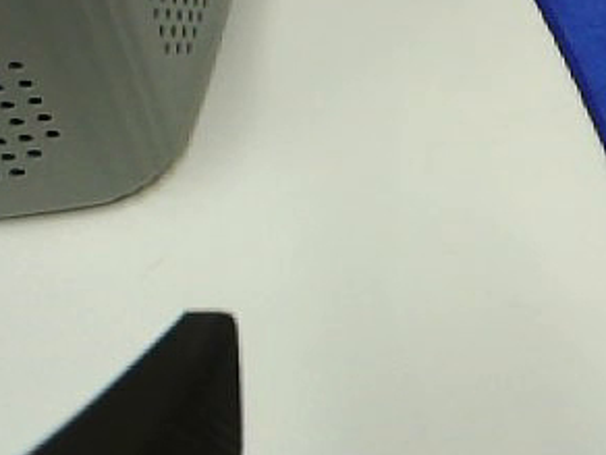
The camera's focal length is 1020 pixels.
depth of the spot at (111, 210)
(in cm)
47.2 centimetres
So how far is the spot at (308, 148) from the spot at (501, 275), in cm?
11.2 centimetres
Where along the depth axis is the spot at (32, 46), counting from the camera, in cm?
38.2 centimetres
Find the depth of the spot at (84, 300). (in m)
0.447 metres
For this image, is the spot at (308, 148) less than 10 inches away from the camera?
No
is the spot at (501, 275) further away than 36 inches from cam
No
